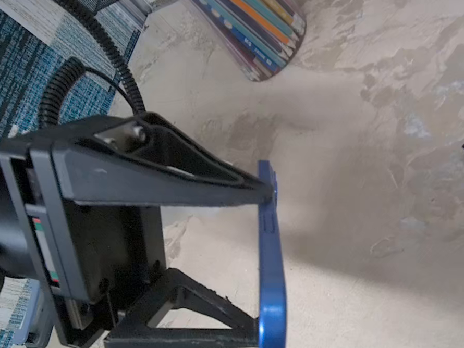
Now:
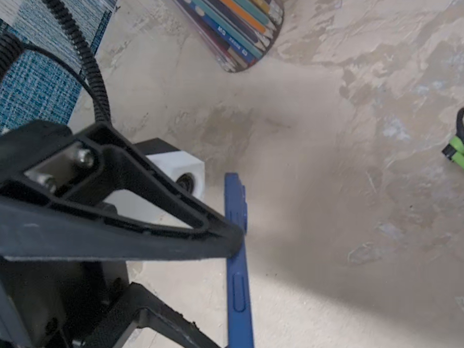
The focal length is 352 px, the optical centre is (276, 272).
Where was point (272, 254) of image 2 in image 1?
[297, 249]
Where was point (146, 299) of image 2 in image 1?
[182, 279]
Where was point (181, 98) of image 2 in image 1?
[207, 107]
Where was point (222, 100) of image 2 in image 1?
[247, 107]
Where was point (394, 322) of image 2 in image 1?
[417, 310]
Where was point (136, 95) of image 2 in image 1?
[164, 106]
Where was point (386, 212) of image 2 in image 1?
[407, 206]
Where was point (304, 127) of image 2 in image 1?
[327, 130]
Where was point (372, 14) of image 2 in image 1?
[392, 22]
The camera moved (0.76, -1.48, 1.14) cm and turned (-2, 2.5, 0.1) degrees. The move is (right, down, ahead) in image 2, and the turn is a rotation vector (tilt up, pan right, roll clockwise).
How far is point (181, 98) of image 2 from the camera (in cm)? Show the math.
Same point in image 1: (207, 107)
Lens distortion: small, but non-square pixels can throw off triangulation
Estimated depth: about 42.7 cm
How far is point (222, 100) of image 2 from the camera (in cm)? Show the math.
Same point in image 1: (247, 107)
Lens distortion: small, but non-square pixels can throw off triangulation
Estimated depth: about 38.2 cm
